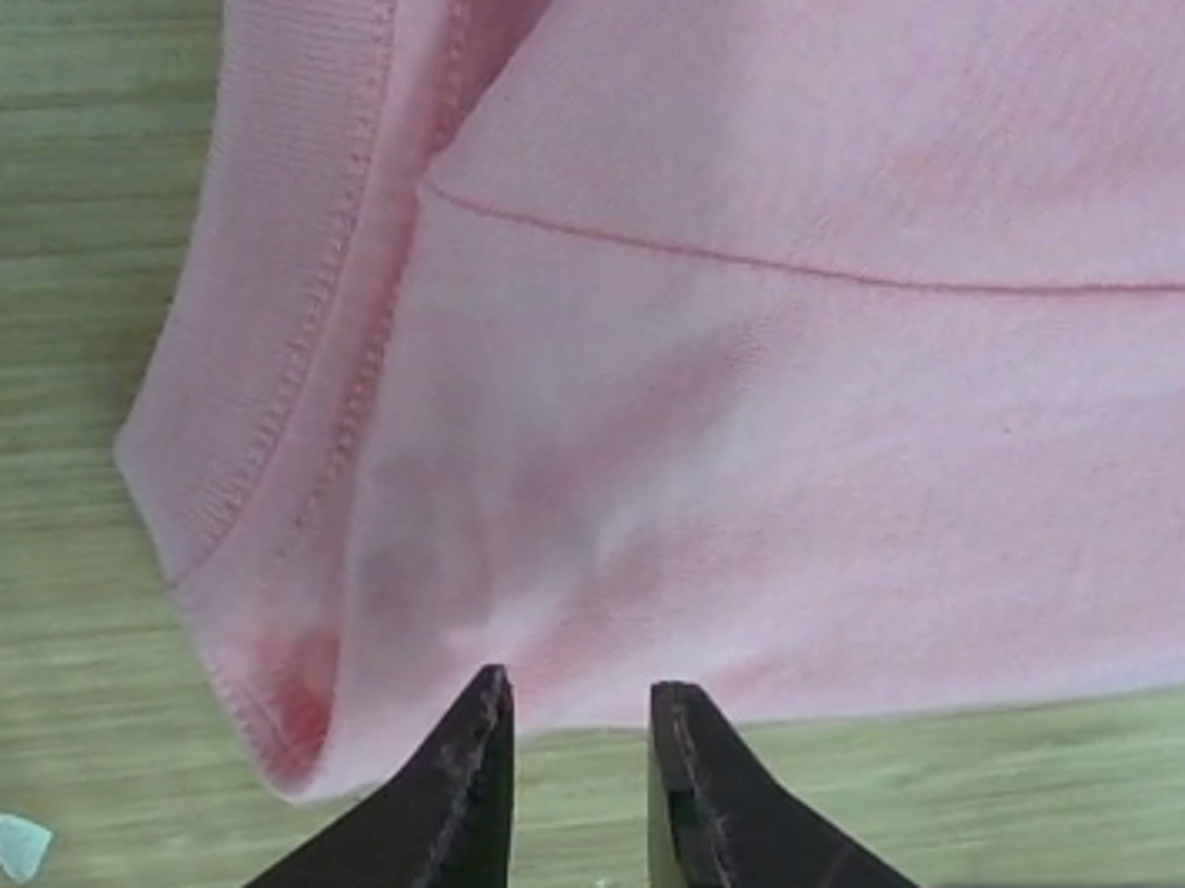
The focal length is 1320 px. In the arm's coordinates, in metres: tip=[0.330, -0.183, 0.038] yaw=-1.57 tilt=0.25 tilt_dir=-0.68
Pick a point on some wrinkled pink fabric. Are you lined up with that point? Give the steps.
Wrinkled pink fabric: at (862, 222)
Going straight down, the gripper lands at: (560, 567)
Gap right in the image ≈ 0.032 m
Gap up in the image ≈ 0.047 m
Image right, in the arm's axes = (cos(yaw), sin(yaw)) = (cos(-1.57), sin(-1.57)) = (0.001, -1.000)
Image up, in the arm's axes = (-sin(yaw), cos(yaw)) = (1.000, 0.001)
Move = gap right * image right + gap up * image up = 0.032 * (0.001, -1.000) + 0.047 * (1.000, 0.001) = (0.047, -0.032) m
Target = tip + move = (0.330, -0.183) + (0.047, -0.032) = (0.377, -0.215) m
Length of the move = sqrt(0.047^2 + (-0.032)^2) = 0.057 m
Lined up (within 0.02 m)? 0.057 >= 0.02, so no
